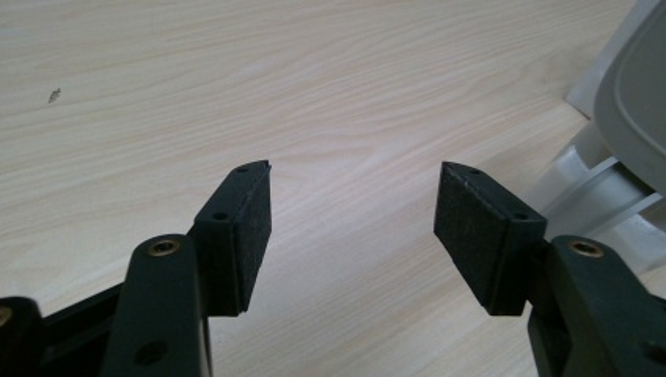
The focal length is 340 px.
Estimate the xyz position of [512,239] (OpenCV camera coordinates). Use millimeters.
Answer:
(42, 12, 78)

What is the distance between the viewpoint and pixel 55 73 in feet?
0.858

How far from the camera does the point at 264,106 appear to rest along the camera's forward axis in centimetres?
26.5

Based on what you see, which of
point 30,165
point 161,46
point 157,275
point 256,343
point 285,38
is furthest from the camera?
point 285,38

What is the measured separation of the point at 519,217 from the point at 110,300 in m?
0.092

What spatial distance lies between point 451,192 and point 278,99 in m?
0.196

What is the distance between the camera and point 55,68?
265mm

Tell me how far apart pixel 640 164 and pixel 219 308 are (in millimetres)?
156

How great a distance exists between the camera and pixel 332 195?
22.4 cm

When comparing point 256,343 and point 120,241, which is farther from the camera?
point 120,241

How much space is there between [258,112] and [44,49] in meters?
0.187

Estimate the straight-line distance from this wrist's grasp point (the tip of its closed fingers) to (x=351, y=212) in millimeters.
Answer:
107

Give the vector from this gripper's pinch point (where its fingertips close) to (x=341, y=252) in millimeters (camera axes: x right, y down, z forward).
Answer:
(-5, 35, 90)

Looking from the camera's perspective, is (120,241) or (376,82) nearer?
(120,241)

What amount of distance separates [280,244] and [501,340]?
13.2 centimetres

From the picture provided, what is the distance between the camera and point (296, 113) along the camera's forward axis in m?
0.264

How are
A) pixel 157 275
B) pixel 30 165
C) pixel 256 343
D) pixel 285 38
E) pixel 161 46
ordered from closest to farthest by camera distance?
pixel 157 275 → pixel 256 343 → pixel 30 165 → pixel 161 46 → pixel 285 38

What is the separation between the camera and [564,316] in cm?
6.4

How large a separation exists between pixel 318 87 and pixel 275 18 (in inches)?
4.33

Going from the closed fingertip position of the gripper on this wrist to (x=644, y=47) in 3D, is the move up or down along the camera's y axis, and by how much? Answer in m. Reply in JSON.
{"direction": "up", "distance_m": 0.051}

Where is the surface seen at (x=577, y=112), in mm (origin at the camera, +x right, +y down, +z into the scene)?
(219, -69, 303)

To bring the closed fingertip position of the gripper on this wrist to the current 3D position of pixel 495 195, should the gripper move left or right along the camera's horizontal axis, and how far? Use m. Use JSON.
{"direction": "right", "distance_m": 0.033}

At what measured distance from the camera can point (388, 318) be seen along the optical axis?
0.598ft

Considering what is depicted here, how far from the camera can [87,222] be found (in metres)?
0.195

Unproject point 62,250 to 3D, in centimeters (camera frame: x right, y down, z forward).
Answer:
(-14.8, 3.4, 18.4)

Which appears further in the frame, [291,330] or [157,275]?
[291,330]

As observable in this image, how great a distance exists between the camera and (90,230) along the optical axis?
0.633ft
